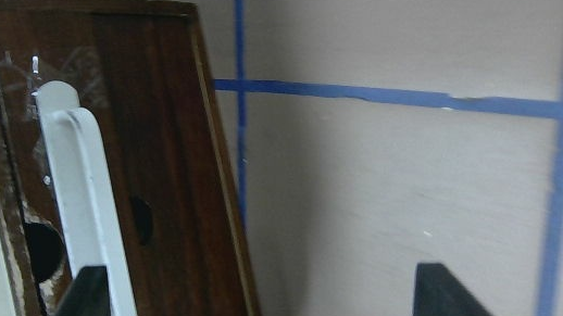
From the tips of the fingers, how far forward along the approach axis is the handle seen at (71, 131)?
Roughly 0.180 m
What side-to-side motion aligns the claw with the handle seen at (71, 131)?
0.116 m left
